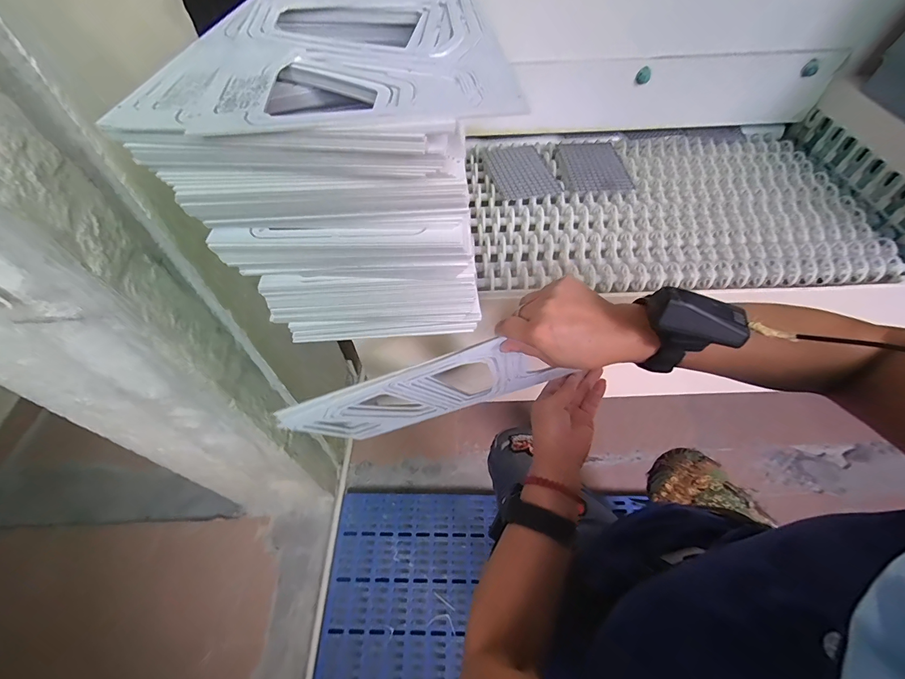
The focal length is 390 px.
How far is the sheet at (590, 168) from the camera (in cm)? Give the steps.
Edge pixels: (558, 169), (624, 166)
Actual size ≈ 12.2 cm
Size in the image = √((624 − 558)² + (169 − 166)²) = 66 px
Distance = focal length × actual size ÷ size in the image = 390 × 12.2 ÷ 66 = 72.1 cm
